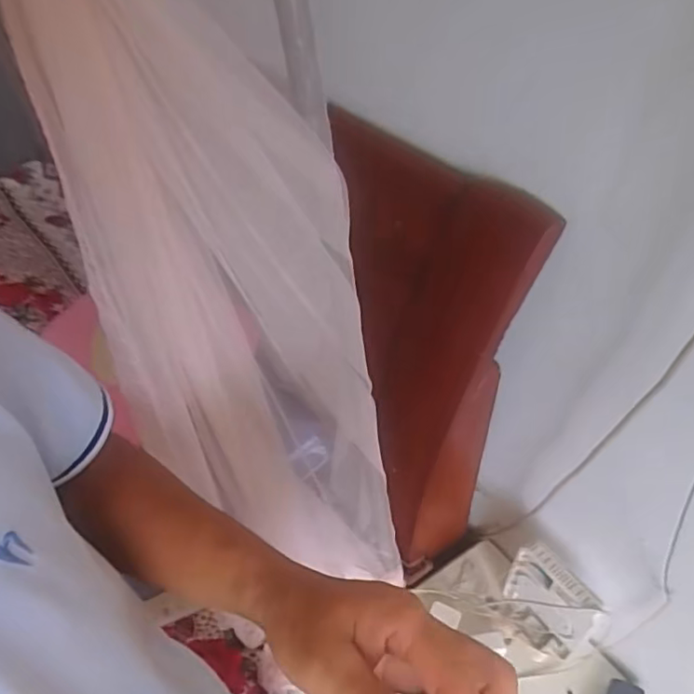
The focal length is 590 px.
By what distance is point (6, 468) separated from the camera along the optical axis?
0.812ft

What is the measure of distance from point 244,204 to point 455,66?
266mm

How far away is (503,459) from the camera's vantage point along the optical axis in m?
0.89

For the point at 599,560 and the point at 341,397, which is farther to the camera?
the point at 599,560

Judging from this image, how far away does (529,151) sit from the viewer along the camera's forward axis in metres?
0.70

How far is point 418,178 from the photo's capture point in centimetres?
68.6

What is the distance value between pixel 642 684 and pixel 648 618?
0.15 meters

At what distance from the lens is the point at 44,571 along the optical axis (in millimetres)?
246

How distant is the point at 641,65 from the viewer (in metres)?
0.55

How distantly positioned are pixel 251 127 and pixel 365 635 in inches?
12.58

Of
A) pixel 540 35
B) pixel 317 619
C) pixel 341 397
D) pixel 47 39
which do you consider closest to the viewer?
pixel 317 619

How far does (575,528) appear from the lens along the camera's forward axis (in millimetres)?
818

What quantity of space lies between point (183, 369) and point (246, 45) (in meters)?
0.25

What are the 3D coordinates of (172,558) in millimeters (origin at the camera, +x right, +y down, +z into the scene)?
(-108, 131, 353)

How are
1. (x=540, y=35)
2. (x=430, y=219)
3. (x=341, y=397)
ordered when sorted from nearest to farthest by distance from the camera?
(x=540, y=35)
(x=341, y=397)
(x=430, y=219)

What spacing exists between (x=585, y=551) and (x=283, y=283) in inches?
23.76

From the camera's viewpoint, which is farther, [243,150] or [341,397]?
[341,397]

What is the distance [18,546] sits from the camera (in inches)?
9.25

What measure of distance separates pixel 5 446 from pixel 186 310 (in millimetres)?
235

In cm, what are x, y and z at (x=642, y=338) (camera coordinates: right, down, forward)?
(32.4, -0.7, 65.7)

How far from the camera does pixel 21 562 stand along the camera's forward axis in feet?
0.77

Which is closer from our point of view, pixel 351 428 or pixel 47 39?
pixel 47 39

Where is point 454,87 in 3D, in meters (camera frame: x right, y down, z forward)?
(0.105, -0.255, 0.611)
